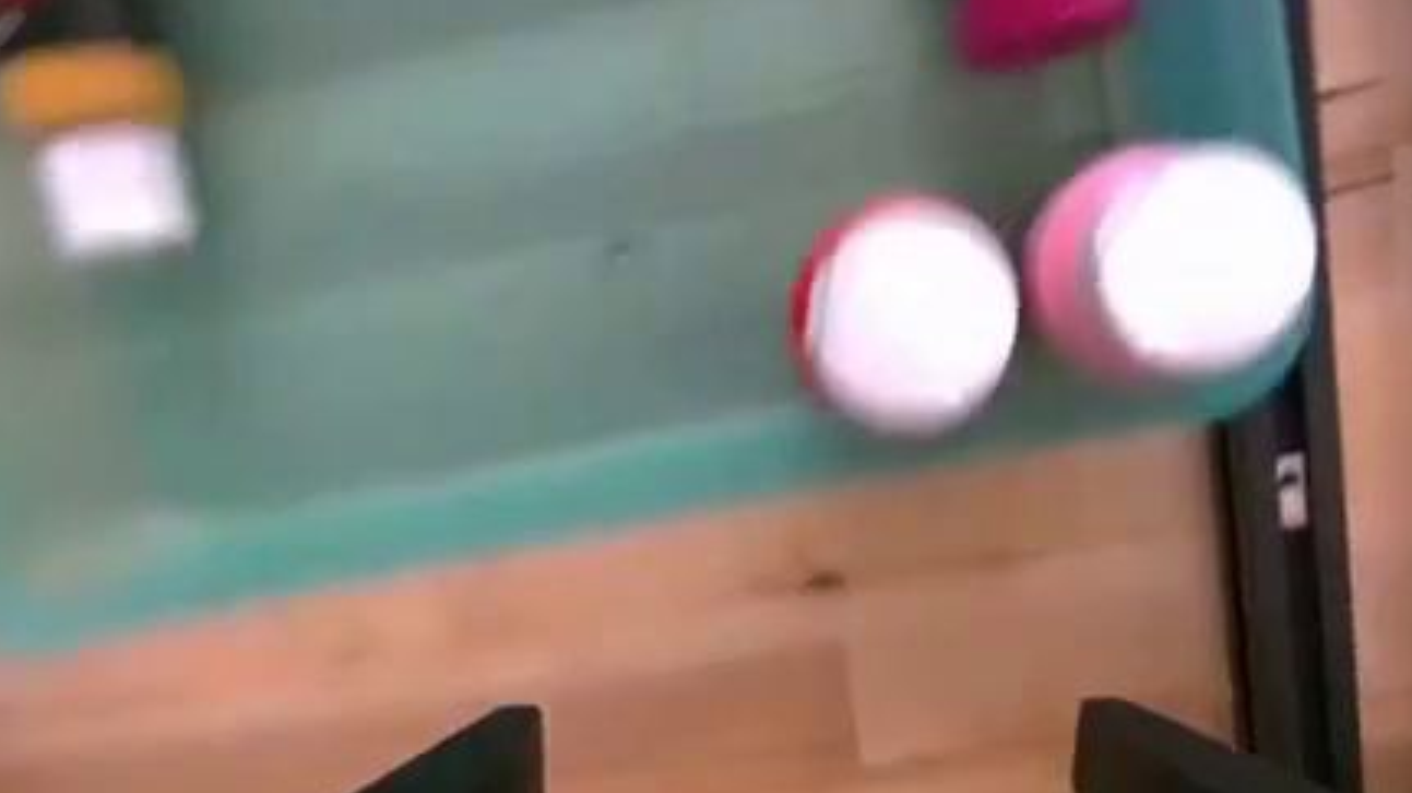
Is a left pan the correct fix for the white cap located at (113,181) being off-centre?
yes

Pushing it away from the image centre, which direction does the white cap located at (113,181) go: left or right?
left

